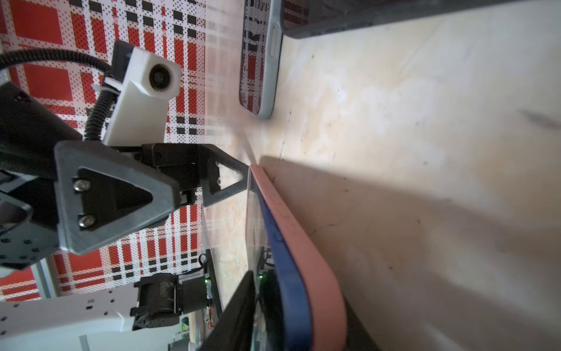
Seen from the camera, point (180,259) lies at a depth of 0.75 m.
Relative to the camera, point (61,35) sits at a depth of 0.45 m.
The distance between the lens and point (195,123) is 0.63 m.
